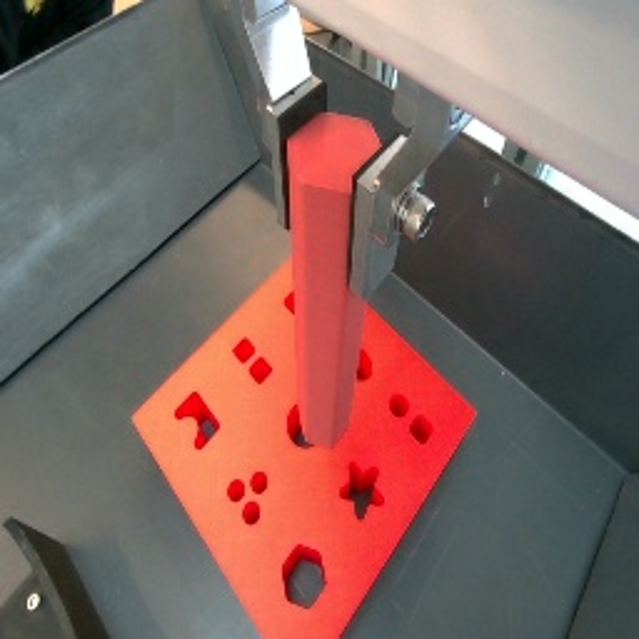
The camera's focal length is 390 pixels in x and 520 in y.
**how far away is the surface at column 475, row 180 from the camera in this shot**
~34cm

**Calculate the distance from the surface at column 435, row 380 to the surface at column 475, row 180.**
~14cm

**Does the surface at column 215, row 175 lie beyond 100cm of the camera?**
No

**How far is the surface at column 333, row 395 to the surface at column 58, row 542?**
~32cm

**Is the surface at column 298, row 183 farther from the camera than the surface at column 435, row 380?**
No

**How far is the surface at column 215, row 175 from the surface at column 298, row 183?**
~46cm

